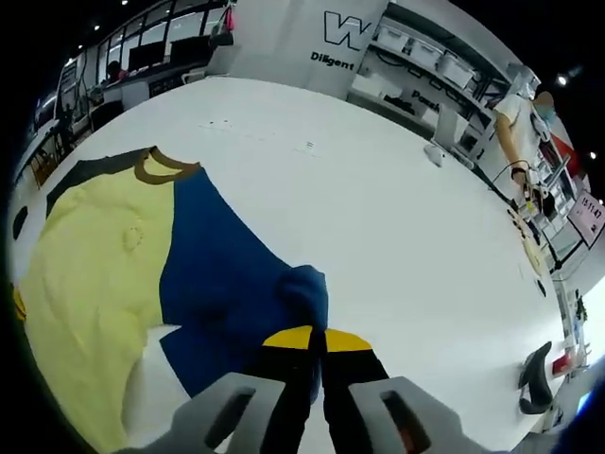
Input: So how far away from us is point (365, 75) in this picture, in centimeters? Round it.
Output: 146
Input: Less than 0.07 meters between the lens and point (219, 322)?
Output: no
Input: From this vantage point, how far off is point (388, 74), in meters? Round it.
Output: 1.64
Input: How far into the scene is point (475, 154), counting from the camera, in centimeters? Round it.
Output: 153
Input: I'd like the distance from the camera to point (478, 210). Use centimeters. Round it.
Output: 47
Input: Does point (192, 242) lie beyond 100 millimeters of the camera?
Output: yes
